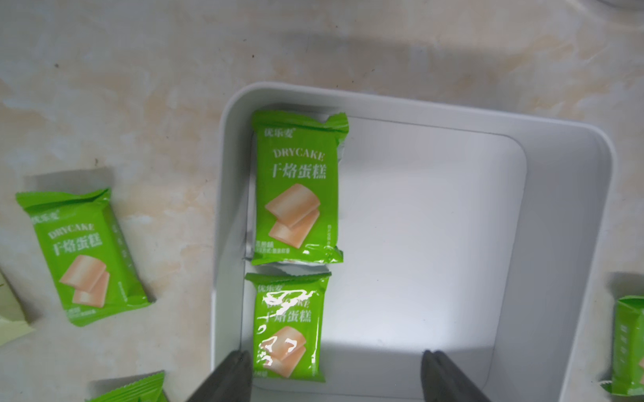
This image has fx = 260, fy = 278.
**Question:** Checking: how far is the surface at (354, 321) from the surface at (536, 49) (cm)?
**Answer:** Roughly 20.1 cm.

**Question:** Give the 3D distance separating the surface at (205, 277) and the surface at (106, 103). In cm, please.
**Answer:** Roughly 11.7 cm.

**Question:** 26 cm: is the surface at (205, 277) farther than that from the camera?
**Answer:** Nope.

